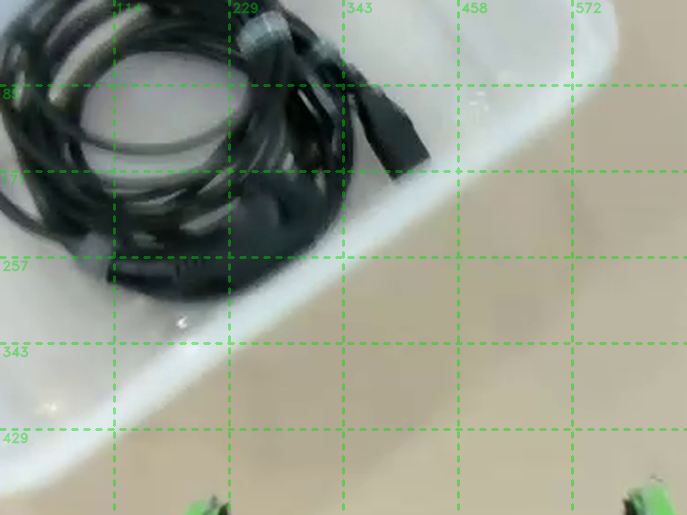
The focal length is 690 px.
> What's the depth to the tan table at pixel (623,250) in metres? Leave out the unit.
0.384
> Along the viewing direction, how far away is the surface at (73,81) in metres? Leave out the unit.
0.319
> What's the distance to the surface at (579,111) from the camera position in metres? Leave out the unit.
0.398
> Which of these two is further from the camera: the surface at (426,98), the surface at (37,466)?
surface at (426,98)
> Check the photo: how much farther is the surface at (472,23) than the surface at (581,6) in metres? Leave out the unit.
0.073
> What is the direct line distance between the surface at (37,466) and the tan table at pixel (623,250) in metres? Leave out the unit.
0.329
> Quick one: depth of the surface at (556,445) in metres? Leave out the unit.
0.353
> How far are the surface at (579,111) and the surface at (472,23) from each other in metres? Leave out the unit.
0.093
